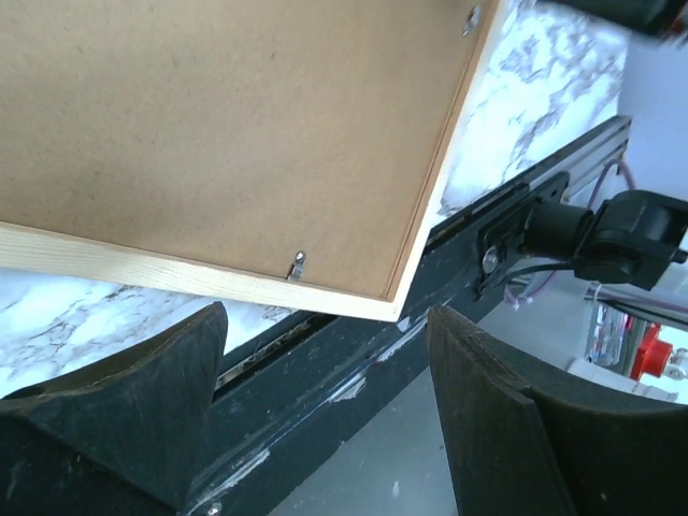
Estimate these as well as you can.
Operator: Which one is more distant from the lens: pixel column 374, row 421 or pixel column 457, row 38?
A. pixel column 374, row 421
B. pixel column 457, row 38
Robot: A
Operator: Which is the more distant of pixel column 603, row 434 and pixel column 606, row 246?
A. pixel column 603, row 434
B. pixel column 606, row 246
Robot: B
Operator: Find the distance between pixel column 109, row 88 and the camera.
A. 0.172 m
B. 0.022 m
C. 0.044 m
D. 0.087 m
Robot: A
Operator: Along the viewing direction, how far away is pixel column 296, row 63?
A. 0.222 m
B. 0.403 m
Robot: A
